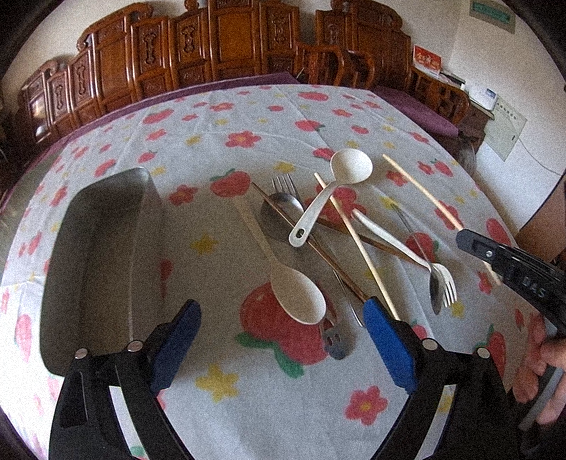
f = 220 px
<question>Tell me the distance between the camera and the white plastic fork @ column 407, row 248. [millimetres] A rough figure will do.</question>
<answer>Approx. 201mm</answer>
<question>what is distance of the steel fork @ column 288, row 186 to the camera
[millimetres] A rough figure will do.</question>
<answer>Approx. 253mm</answer>
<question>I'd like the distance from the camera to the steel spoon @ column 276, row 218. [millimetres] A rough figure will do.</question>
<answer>Approx. 212mm</answer>
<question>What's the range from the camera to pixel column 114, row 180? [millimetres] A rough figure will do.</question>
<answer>Approx. 187mm</answer>
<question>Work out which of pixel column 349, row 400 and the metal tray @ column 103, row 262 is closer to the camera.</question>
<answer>Pixel column 349, row 400</answer>
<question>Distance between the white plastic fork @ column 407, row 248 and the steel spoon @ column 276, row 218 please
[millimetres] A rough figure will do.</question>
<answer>Approx. 140mm</answer>
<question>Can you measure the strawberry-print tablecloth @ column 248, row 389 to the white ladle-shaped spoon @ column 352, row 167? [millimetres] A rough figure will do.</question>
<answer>Approx. 270mm</answer>
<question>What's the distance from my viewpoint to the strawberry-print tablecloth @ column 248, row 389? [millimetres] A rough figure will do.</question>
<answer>Approx. 133mm</answer>
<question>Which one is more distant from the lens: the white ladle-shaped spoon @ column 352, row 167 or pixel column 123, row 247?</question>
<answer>The white ladle-shaped spoon @ column 352, row 167</answer>
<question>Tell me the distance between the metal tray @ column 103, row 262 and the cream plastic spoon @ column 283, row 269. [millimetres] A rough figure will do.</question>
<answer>Approx. 200mm</answer>
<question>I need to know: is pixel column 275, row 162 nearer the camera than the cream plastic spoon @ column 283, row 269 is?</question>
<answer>No</answer>
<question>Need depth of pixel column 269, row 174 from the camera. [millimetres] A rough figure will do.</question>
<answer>Approx. 264mm</answer>
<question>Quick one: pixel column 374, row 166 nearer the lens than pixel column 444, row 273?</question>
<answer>No</answer>
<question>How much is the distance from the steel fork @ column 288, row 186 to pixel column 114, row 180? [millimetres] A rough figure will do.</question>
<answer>Approx. 210mm</answer>
